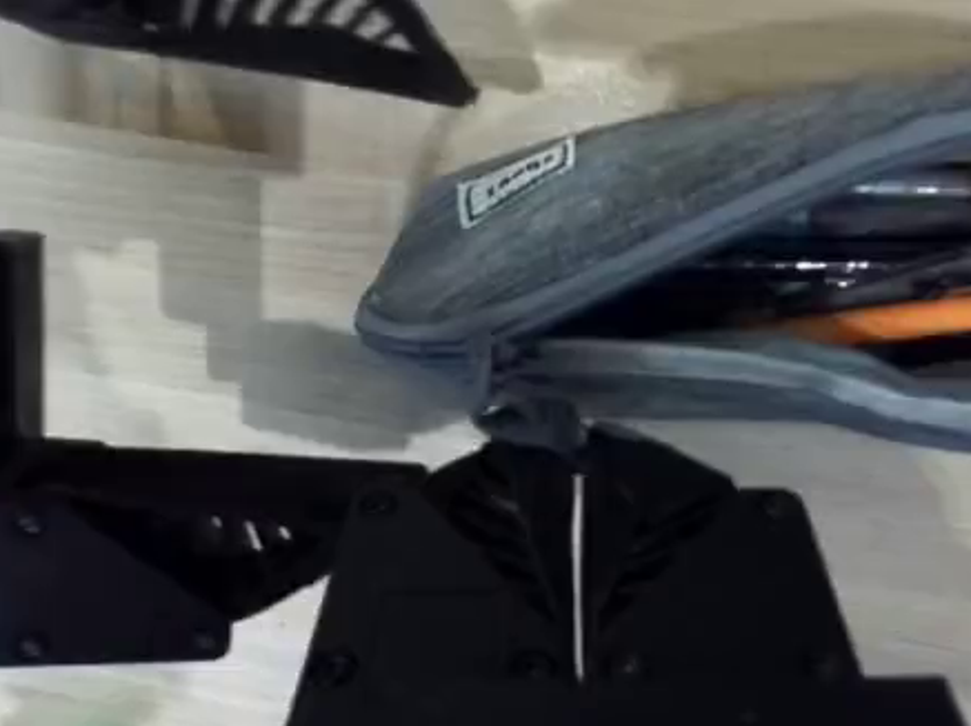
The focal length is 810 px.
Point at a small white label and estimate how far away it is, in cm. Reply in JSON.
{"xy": [496, 187], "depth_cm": 22.7}
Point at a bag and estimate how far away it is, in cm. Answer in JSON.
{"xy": [545, 234], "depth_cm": 20.1}
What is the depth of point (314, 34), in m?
0.173
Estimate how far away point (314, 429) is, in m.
0.305
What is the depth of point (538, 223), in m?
0.206
